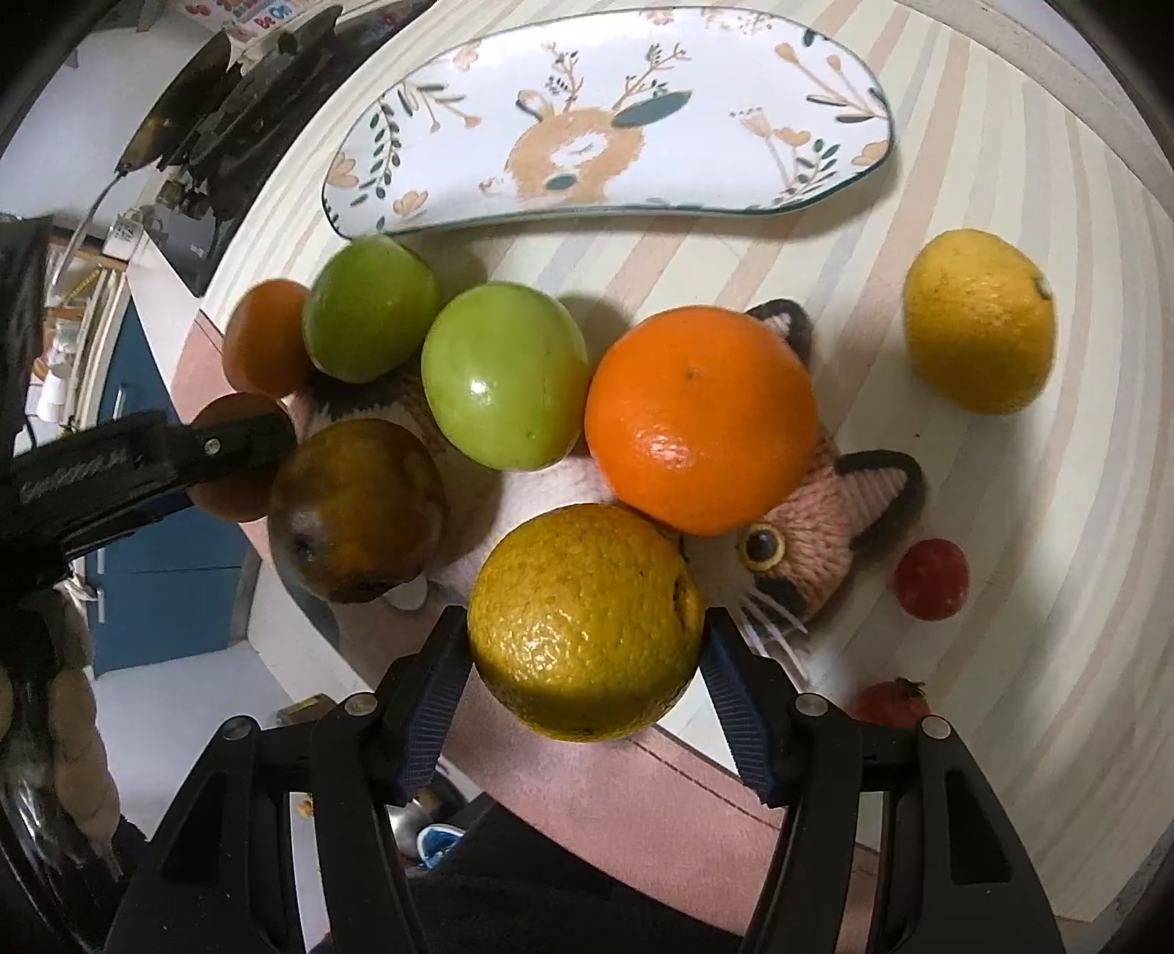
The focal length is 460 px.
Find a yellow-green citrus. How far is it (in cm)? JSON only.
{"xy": [585, 621], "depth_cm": 8.9}
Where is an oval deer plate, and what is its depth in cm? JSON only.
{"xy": [734, 177], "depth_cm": 13.3}
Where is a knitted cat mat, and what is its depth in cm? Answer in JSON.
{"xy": [822, 528], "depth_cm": 13.3}
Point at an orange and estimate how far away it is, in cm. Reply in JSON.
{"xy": [700, 417], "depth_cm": 10.0}
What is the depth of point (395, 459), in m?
0.136
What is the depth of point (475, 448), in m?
0.130
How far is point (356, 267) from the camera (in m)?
0.136
